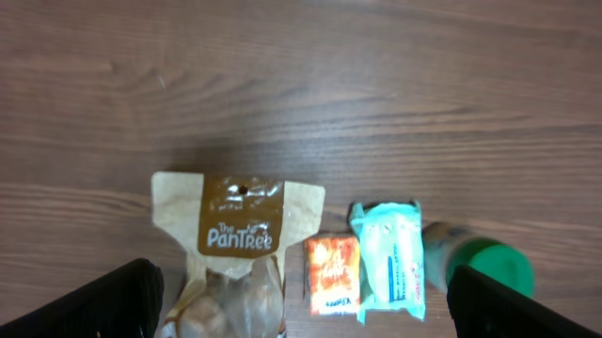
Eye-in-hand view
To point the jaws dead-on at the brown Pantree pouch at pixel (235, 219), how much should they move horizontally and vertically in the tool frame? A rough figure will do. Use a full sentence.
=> It's 55 mm left and 77 mm down in the gripper's frame.
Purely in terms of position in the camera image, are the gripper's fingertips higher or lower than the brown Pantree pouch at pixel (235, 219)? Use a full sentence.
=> In the camera image, the gripper's fingertips appear lower than the brown Pantree pouch at pixel (235, 219).
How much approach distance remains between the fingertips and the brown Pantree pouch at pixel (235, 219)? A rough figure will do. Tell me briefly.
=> About 140 mm.
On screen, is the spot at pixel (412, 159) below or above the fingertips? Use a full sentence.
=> The spot at pixel (412, 159) appears above the fingertips in the image.
